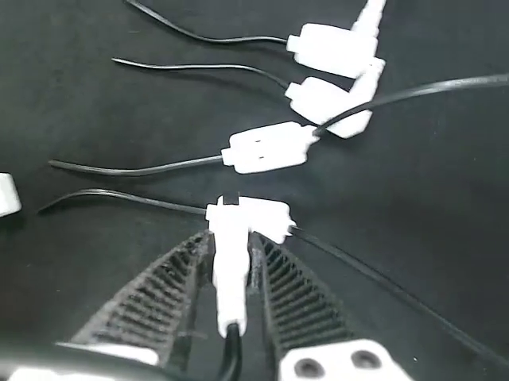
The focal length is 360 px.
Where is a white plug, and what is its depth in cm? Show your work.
Pixel: (276, 146)
Edges: (222, 156), (318, 138)
Apparent span = sqrt((318 - 222)**2 + (156 - 138)**2) = 98 px
Physical span ~ 6.8 cm
Depth = focal length * physical span / apparent span = 360 * 6.8 / 98 = 25.0 cm
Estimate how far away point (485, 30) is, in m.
0.266
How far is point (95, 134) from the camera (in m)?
0.266
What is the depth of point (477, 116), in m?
0.269
